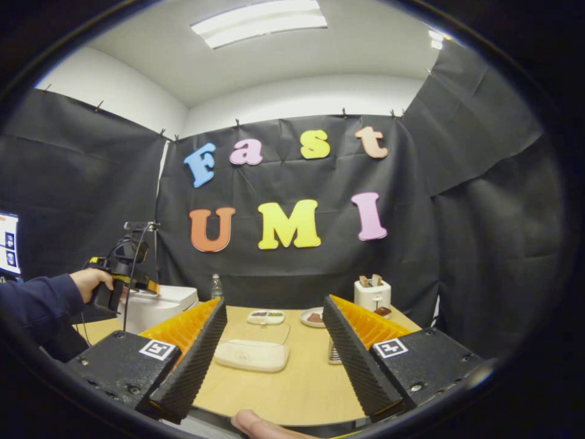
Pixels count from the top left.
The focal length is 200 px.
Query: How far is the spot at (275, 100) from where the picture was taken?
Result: 5.7 feet.
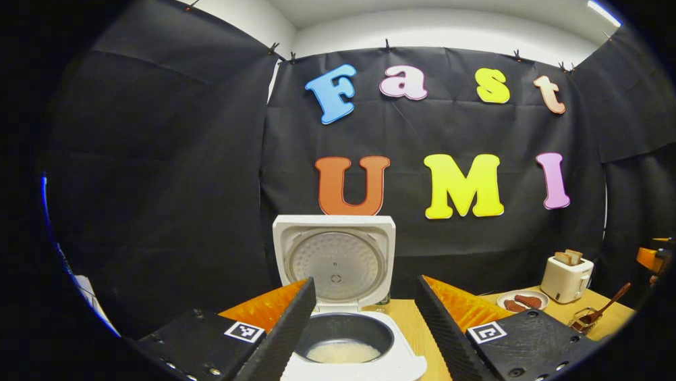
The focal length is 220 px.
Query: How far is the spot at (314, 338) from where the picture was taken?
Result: 1.1 feet.
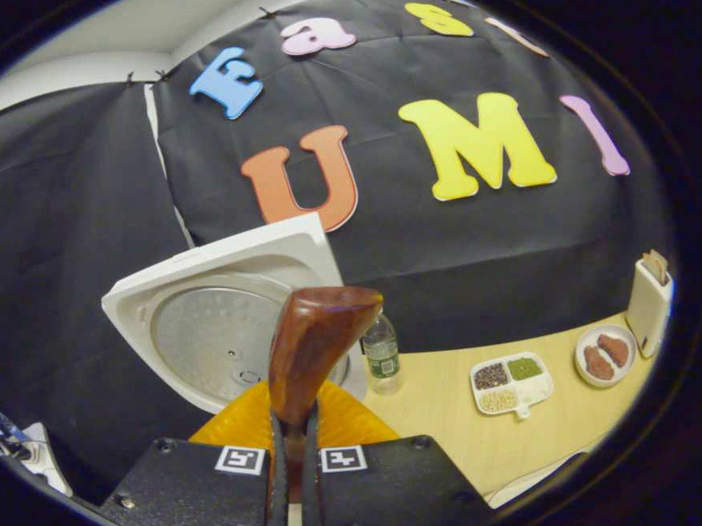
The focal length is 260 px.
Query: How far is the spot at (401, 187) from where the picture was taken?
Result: 1.9 feet.
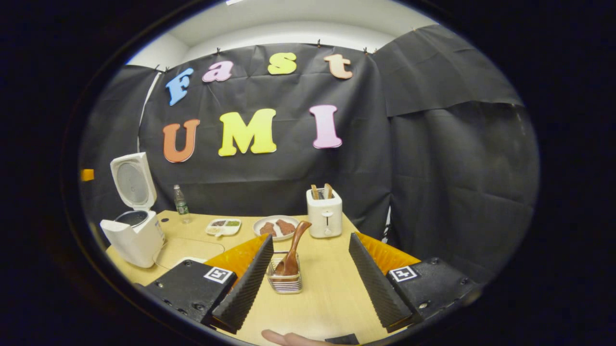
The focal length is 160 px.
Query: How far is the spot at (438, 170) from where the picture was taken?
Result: 1.9 feet.
